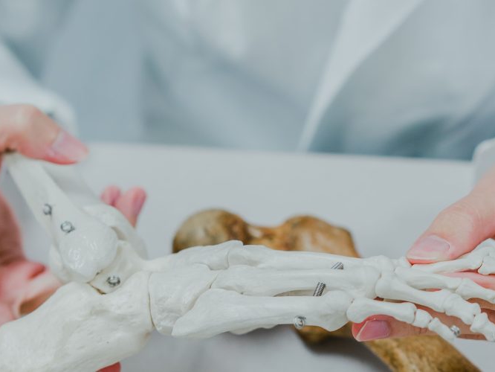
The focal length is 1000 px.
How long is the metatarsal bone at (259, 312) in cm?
~7.1 centimeters
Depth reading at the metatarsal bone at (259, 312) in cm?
~41.3 centimeters
